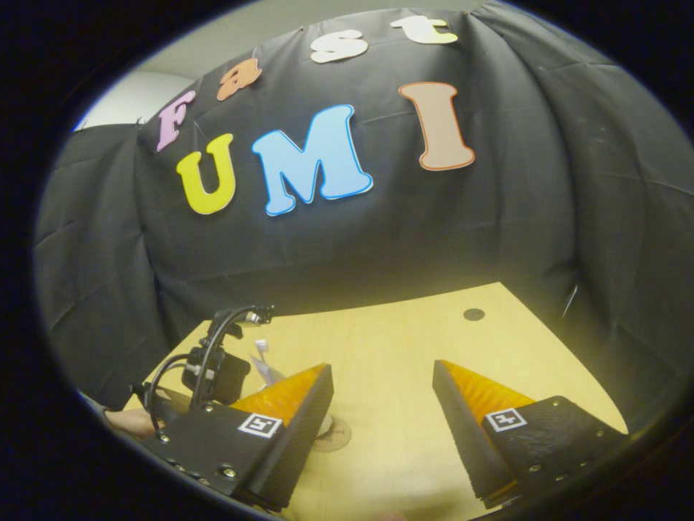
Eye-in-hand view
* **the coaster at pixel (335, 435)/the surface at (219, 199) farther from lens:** The surface at (219, 199)
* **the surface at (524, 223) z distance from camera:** 486 mm
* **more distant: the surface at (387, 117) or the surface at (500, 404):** The surface at (387, 117)
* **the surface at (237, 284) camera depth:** 875 mm
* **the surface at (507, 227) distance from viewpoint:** 513 mm
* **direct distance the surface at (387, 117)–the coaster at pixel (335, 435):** 764 mm
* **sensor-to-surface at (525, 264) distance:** 518 mm
